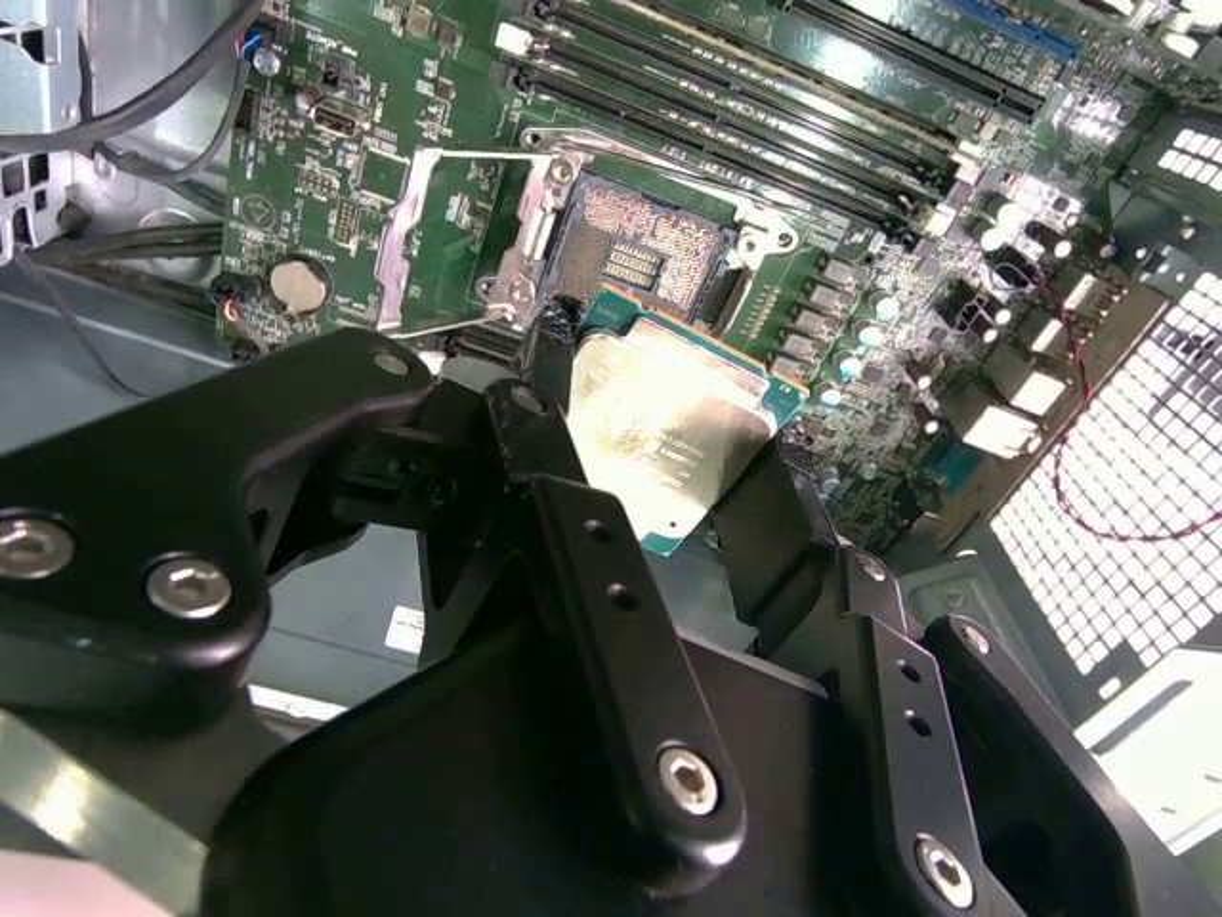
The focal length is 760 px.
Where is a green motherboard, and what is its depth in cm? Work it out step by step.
Pixel: (791, 172)
Opposite edges: (263, 47), (1042, 296)
Size in the image = √((1042 − 263)² + (296 − 47)²) = 818 px
Real size ≈ 28.3 cm
Distance = focal length × real size / size in the image = 760 × 28.3 / 818 = 26.3 cm
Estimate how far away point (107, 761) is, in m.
0.06
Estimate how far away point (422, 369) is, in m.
0.11
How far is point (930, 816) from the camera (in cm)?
7.3
